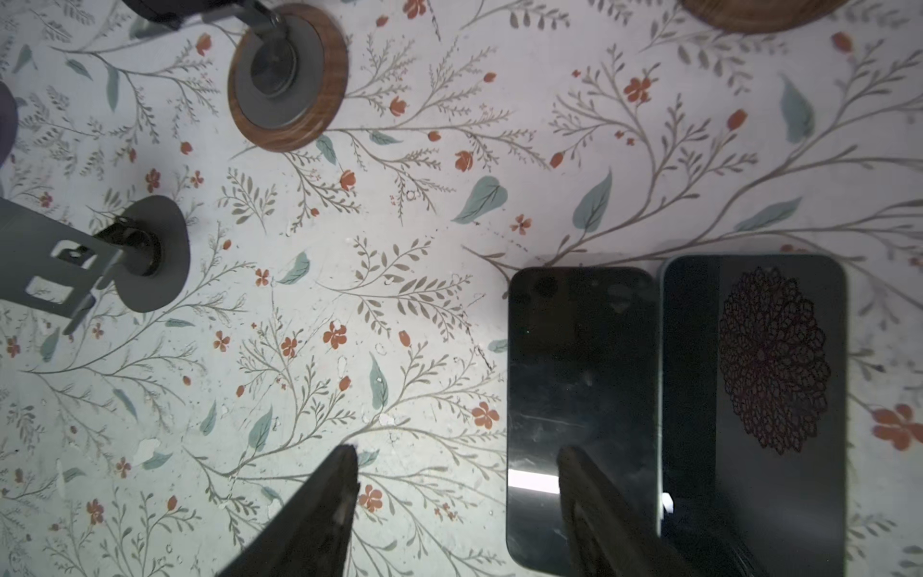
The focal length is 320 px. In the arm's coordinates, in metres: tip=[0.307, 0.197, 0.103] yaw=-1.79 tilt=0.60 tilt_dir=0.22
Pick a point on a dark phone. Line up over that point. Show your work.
Dark phone: at (584, 343)
Going straight down, the gripper lands at: (500, 388)
Error right in the image ≈ 0.044 m
Error up in the image ≈ 0.025 m
Image right, in the arm's axes = (cos(yaw), sin(yaw)) = (cos(-1.79), sin(-1.79)) = (-0.217, -0.976)
Image up, in the arm's axes = (-sin(yaw), cos(yaw)) = (0.976, -0.217)
Move = error right · image right + error up · image up = 0.044 · (-0.217, -0.976) + 0.025 · (0.976, -0.217) = (0.015, -0.048) m
New position = tip + move = (0.307, 0.197) + (0.015, -0.048) = (0.322, 0.149) m
Length of the move = √(0.015² + (-0.048)²) = 0.050 m
Already lined up (within 0.02 m)? 0.050 ≥ 0.02, so no
